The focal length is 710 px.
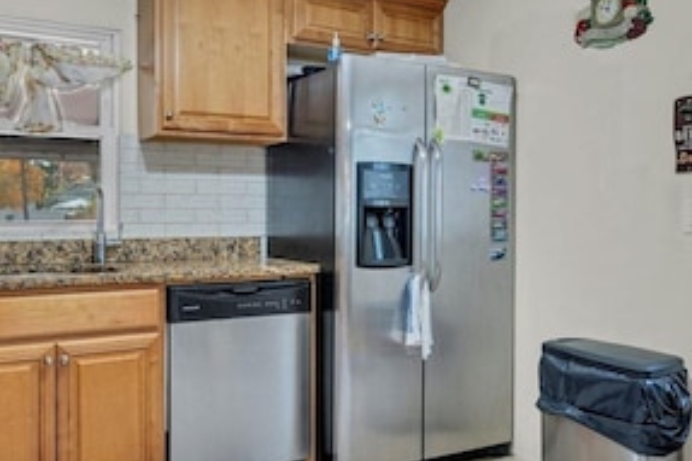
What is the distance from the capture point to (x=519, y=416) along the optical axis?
343 centimetres

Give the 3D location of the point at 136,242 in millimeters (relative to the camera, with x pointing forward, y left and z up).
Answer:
(3356, 977, -56)

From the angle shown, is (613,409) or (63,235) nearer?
(613,409)

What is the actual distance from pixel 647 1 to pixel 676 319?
4.08 feet

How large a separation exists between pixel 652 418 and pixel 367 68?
1.75 meters

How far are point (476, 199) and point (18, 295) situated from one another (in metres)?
1.95

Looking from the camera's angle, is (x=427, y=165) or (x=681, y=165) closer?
(x=681, y=165)

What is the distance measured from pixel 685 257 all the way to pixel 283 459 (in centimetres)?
183

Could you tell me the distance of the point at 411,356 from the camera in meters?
3.15

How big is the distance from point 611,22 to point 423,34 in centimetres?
117

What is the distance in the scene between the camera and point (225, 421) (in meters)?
2.92

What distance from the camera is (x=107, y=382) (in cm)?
270

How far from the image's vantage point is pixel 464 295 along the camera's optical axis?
3.27 m

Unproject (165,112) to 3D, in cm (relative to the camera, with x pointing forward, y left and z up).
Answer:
(310, 78, 51)

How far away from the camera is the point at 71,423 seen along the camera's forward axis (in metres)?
2.64

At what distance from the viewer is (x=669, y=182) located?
8.80ft

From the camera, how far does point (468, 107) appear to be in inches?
128

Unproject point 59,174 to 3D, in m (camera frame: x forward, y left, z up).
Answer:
(3.22, 1.28, 0.25)

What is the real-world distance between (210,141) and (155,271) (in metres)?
0.76

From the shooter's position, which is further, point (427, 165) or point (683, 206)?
point (427, 165)

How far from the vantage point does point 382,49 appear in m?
3.70
